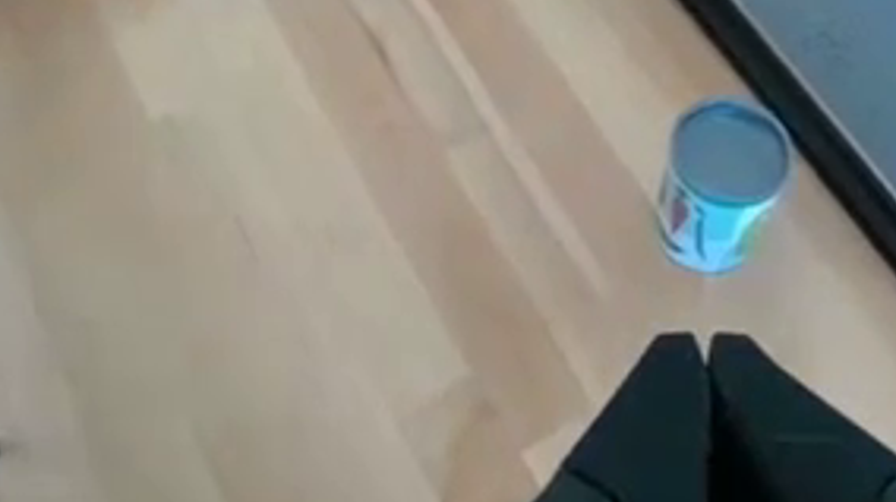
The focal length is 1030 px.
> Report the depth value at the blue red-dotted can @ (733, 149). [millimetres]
About 541 mm
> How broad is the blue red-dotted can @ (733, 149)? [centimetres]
About 5.8 cm
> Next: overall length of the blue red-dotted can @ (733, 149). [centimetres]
About 9.6 cm
